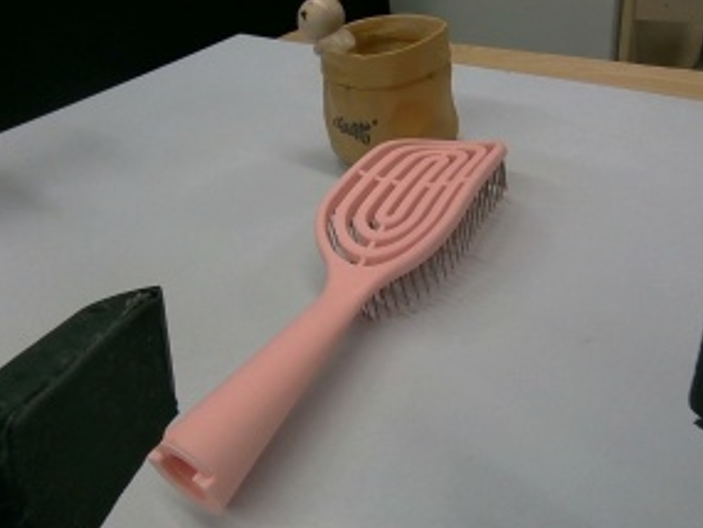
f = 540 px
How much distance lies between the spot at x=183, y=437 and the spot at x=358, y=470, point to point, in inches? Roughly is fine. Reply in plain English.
Around 2 inches.
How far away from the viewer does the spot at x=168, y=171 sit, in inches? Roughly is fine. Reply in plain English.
The depth is 16 inches.
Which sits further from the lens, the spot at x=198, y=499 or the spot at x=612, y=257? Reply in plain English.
The spot at x=612, y=257 is more distant.
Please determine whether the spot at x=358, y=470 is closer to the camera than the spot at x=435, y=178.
yes
